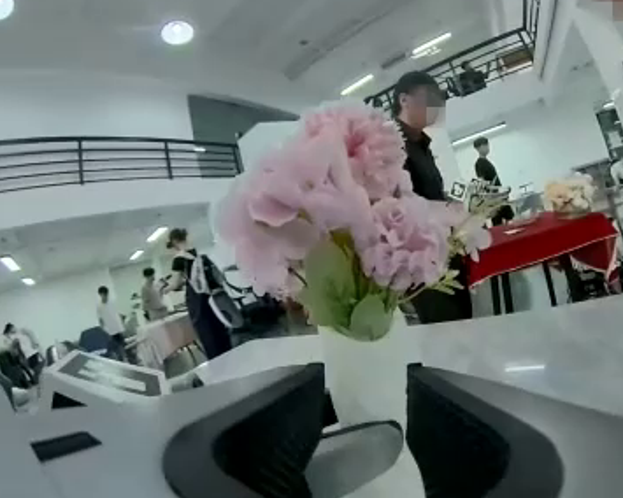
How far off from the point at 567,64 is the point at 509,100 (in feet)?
3.947

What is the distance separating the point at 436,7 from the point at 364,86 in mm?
3231

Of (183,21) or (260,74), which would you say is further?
(260,74)

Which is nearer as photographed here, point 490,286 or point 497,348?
point 497,348

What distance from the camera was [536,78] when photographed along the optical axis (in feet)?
9.501

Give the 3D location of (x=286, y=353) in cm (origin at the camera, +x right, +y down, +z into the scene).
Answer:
(-6.9, 27.2, 68.0)

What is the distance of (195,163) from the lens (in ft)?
16.373

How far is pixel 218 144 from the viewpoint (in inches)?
213.97

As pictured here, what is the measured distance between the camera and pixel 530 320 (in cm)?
37.8

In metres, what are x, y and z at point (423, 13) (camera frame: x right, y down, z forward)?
(2.539, -5.907, 4.772)

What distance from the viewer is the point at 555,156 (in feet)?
11.779

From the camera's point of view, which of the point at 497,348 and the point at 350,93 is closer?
the point at 497,348

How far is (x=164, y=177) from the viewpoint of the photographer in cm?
452.7

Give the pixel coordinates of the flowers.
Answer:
(325, 209)

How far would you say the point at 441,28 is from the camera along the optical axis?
17.221 feet

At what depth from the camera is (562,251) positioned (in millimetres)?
886

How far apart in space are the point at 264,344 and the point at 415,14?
777.0 cm

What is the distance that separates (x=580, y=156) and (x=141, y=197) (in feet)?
26.002
